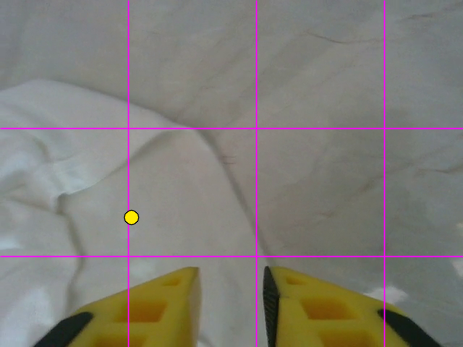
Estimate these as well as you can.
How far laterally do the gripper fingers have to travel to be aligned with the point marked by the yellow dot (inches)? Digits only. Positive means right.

-2.3

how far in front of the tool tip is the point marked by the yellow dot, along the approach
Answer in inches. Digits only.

2.8

